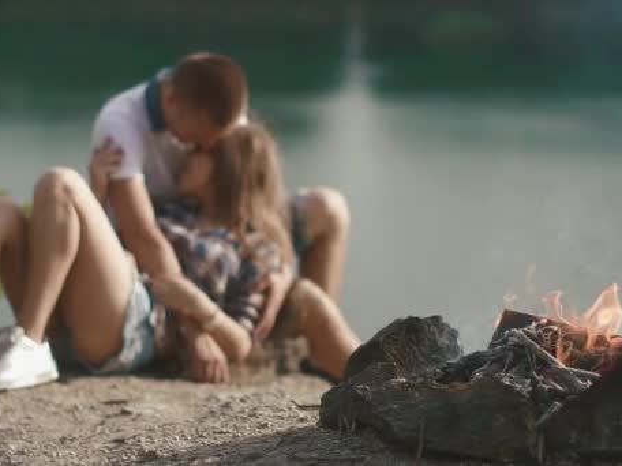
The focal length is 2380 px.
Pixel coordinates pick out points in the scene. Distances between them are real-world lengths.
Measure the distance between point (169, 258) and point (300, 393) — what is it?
69cm

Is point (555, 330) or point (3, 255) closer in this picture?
point (555, 330)

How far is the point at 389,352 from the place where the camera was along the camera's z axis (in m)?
5.64

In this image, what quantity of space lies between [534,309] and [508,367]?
3.19 feet

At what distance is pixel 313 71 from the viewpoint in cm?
4072

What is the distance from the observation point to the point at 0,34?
4997 centimetres

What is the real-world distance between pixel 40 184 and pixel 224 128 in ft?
2.95

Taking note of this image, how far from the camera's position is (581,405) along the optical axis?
489cm

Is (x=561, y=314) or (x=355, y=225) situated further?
(x=355, y=225)

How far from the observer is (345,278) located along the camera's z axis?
51.3 ft

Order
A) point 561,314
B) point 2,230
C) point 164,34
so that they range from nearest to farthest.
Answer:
point 561,314 < point 2,230 < point 164,34

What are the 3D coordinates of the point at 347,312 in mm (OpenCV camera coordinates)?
(208, 460, 13739)

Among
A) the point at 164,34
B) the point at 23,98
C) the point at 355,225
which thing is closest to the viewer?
the point at 355,225

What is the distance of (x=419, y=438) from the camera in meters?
4.98

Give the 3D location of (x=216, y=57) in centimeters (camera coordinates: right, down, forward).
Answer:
(-32, -59, 800)

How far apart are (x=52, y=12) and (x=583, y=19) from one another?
1309 centimetres

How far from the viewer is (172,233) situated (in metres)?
8.44

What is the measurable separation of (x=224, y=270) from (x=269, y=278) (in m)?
0.16

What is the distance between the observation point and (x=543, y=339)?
538 cm

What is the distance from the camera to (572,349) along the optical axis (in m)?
5.43

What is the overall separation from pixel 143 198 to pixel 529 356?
10.1 ft

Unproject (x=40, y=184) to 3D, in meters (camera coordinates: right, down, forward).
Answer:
(-0.85, -0.15, 7.47)

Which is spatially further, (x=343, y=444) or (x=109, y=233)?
(x=109, y=233)
